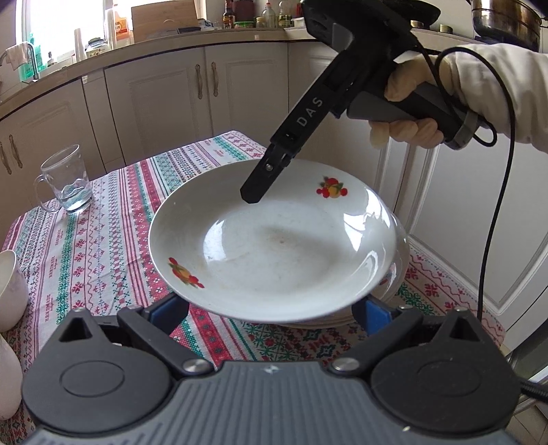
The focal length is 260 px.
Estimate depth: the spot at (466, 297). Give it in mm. 190 millimetres
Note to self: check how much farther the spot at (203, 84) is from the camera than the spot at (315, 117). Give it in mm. 703 millimetres
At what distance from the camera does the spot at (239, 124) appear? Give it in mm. 1026 millimetres
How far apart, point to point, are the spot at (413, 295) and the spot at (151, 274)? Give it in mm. 255 millimetres
